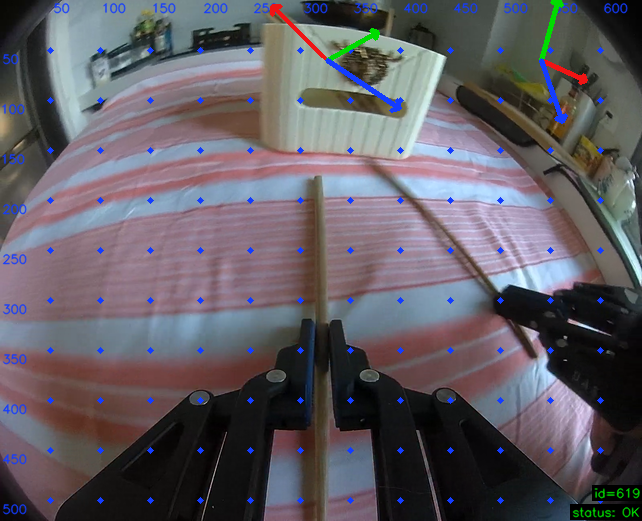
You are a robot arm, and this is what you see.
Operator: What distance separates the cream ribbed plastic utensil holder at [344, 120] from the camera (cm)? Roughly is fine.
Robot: 19 centimetres
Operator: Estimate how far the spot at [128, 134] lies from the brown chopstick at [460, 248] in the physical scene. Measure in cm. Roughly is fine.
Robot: 42 centimetres
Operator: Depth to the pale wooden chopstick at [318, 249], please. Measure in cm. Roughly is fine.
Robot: 16 centimetres
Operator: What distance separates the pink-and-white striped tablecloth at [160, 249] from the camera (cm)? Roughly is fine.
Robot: 14 centimetres
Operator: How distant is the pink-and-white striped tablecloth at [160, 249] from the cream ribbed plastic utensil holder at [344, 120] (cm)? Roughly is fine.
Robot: 18 centimetres
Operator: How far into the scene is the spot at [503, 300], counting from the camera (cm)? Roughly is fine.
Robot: 14 centimetres
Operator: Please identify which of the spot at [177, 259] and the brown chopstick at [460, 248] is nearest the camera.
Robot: the spot at [177, 259]
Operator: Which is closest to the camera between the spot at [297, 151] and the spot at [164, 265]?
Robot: the spot at [164, 265]
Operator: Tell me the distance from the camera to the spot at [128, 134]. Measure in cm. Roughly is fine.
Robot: 23 centimetres
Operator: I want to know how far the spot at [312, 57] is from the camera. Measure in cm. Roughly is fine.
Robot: 14 centimetres
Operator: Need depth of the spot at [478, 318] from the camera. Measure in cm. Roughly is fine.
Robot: 14 centimetres
